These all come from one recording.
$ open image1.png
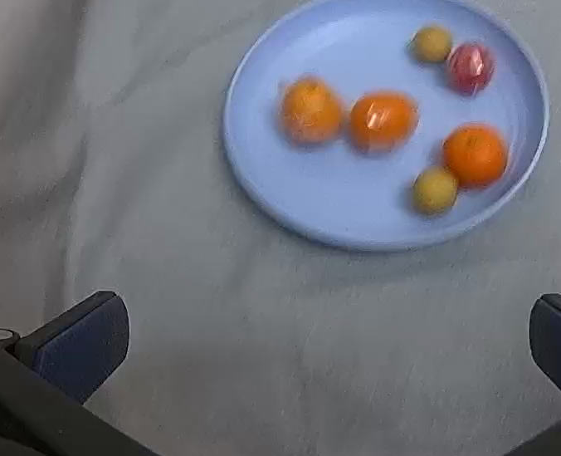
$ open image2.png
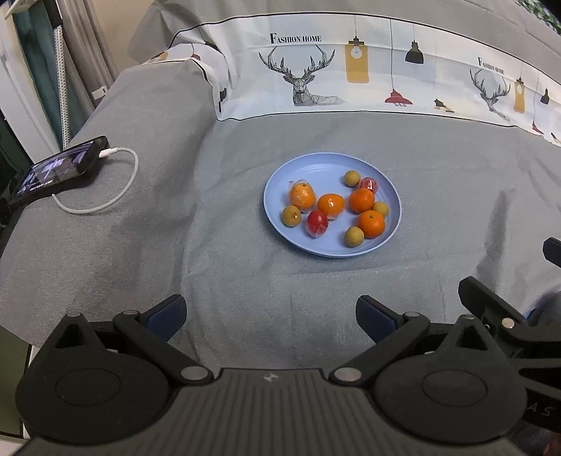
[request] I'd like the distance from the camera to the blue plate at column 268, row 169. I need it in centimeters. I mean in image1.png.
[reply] 37.1
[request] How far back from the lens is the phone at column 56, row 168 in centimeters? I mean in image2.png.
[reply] 22.1
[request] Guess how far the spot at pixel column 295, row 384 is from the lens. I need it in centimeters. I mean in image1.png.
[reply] 32.1
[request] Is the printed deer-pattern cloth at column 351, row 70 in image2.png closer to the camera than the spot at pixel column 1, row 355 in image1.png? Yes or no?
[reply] No
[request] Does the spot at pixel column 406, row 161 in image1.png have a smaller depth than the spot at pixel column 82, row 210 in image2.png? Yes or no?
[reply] No
